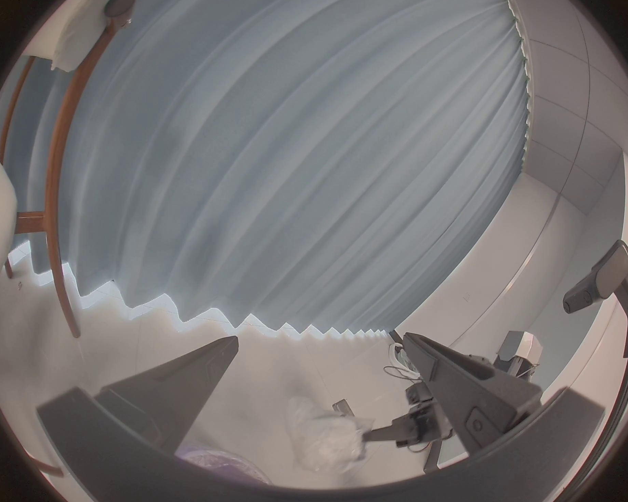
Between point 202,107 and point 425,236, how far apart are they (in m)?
1.009

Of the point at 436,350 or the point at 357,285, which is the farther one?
the point at 357,285

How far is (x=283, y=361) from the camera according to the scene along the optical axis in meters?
0.710

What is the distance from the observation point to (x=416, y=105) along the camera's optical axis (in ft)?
1.307

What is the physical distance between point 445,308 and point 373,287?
127.4 centimetres

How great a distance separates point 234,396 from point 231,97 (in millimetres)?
786

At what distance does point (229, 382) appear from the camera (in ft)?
1.576

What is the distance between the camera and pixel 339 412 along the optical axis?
0.622 meters

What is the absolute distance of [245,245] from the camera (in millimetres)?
506

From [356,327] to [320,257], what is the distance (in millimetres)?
830

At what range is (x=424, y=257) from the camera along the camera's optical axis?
96.3 centimetres

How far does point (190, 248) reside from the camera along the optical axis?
0.423m

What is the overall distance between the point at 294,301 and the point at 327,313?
259 mm

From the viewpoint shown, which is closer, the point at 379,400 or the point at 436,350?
the point at 436,350

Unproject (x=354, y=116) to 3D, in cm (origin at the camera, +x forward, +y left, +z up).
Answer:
(39.4, -10.5, 35.7)

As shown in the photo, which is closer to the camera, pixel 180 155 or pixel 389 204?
pixel 180 155

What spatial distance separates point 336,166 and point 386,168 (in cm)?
16.4

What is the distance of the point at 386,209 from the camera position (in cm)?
60.3

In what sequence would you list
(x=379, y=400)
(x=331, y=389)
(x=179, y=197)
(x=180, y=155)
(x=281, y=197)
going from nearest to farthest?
(x=180, y=155), (x=179, y=197), (x=281, y=197), (x=331, y=389), (x=379, y=400)

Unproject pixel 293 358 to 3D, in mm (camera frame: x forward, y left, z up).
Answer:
(757, 97, -510)

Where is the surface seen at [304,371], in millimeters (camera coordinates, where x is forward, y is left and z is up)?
(731, 47, -562)

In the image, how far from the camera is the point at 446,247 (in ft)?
3.446

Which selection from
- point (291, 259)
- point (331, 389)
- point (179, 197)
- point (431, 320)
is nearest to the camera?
point (179, 197)
